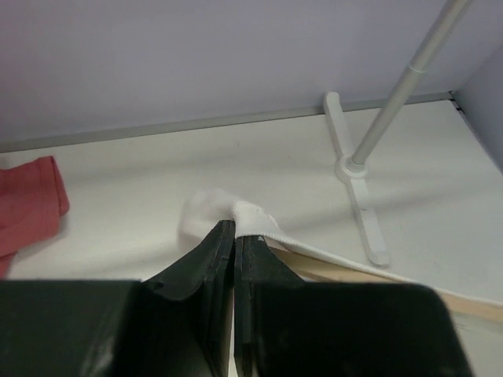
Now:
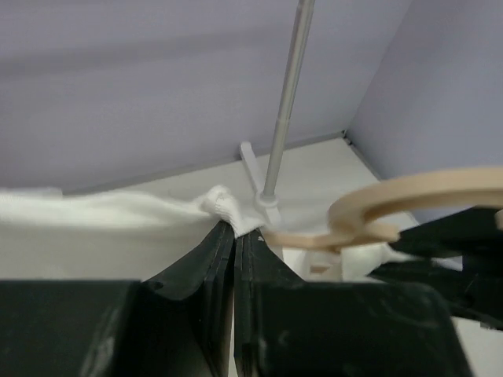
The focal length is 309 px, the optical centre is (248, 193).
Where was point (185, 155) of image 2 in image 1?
[259, 101]
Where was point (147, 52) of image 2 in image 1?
out of view
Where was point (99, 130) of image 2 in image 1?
[166, 58]
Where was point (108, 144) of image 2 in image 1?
[175, 76]
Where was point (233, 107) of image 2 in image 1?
[332, 45]
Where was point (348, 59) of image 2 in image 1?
out of view
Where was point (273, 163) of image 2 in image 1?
[381, 125]
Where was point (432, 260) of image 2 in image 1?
moved
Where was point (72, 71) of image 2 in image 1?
out of view
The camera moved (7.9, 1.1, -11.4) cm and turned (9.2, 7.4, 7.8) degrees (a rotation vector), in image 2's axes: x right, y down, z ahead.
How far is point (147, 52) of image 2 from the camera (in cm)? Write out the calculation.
In image 1: out of view, so can't triangulate
Estimated depth ≈ 52.5 cm
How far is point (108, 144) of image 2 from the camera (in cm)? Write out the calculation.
In image 1: (175, 76)
Lens distortion: small
Corrected for the turn = (175, 76) rotated by (-9.2, -7.4, -7.8) degrees = (124, 140)
Disparity in x = 124 - 108 = 16 px
Pixels from centre = 124 - 248 = -124 px
Depth = (focal length · move right - pixels from centre · move ahead) / disparity = (309 · 7.9 - (-124) · (-11.4)) / 16 = (2441.1 - 1413.6) / 16 = 1027.5 / 16 = 64.2 cm
